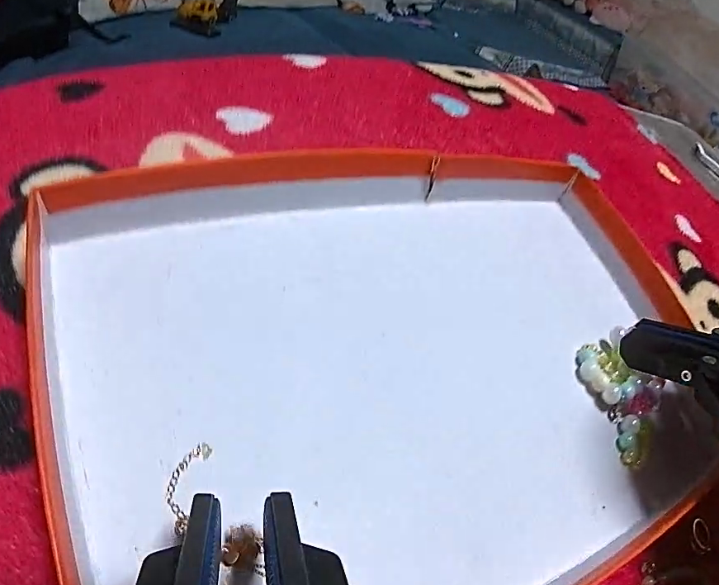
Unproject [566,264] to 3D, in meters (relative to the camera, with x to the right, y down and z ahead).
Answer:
(0.119, -0.019, 0.273)

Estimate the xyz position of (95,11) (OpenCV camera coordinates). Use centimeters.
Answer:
(-64.6, -80.2, 109.2)

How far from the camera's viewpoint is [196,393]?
0.158 metres

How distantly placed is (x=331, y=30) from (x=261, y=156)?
134.0 cm

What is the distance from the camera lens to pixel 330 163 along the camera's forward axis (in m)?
0.222

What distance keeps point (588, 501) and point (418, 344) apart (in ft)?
0.316

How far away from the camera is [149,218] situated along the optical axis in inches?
7.63

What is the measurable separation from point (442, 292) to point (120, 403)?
0.142m

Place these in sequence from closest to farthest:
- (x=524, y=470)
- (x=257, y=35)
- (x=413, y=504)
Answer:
(x=413, y=504)
(x=524, y=470)
(x=257, y=35)

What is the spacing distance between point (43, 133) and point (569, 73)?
6.045ft

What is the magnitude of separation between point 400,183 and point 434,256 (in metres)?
0.040

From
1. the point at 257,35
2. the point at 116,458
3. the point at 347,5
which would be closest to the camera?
the point at 116,458

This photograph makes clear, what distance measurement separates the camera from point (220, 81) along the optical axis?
0.309m

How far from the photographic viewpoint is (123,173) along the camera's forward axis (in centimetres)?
17.6

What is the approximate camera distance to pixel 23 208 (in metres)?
0.198

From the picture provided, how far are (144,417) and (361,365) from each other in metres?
0.080

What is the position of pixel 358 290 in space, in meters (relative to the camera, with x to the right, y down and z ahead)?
(0.000, -0.001, 0.209)

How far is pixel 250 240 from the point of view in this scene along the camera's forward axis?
0.688 ft

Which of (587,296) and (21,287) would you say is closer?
(21,287)

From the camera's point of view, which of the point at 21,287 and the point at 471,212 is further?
the point at 471,212

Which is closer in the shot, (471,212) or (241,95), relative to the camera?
(471,212)

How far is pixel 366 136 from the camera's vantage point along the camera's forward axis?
0.299 m

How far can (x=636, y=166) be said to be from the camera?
0.419 meters
